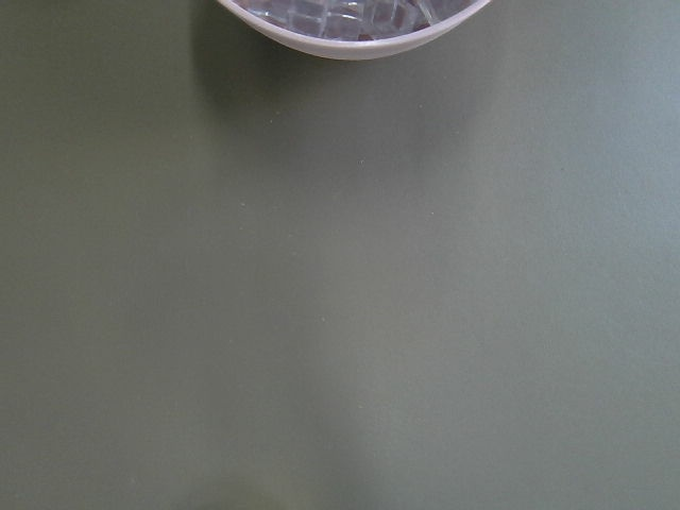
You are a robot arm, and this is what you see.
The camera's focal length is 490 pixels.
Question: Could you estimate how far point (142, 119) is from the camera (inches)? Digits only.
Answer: 12.7

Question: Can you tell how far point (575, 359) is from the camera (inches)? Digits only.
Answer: 12.8

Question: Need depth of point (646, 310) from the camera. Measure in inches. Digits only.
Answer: 12.7

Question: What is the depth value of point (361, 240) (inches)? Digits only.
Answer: 12.8

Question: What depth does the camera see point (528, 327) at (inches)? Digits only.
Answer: 12.8

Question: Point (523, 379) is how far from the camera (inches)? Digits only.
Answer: 12.9

